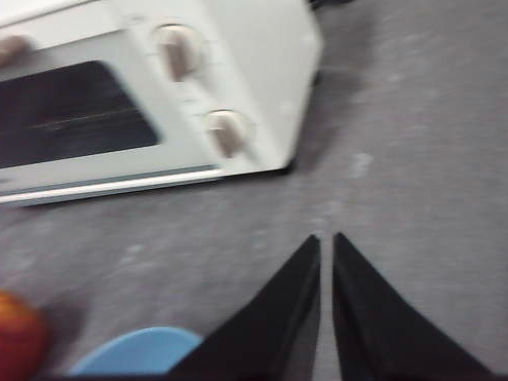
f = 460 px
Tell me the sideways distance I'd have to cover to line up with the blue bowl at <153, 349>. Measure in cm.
10.2 cm left or so.

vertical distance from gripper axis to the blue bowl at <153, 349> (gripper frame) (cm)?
I'd say 14.5 cm down.

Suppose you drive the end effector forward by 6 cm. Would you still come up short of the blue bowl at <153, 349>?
yes

